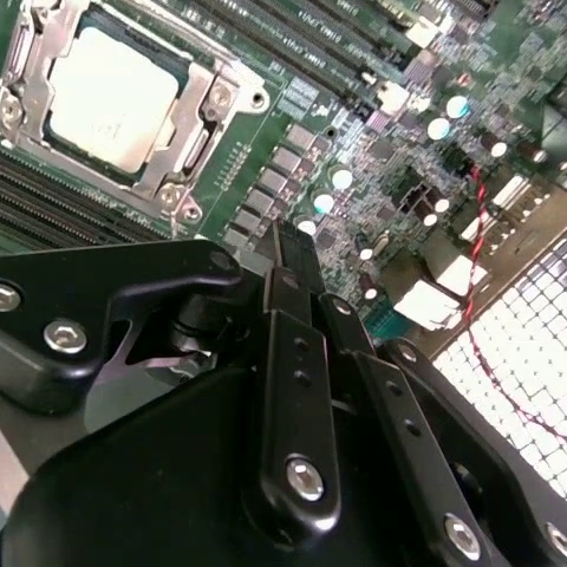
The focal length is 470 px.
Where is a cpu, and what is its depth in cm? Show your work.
Position in the image: (109, 98)
Opposite edges: (54, 67), (158, 130)
Apparent size = √((158 - 54)² + (130 - 67)²) = 122 px
Actual size ≈ 4.3 cm
Distance from the camera = focal length × actual size / apparent size = 470 × 4.3 / 122 = 16.6 cm
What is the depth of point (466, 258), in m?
0.184
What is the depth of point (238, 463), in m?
0.070
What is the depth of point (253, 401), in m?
0.080
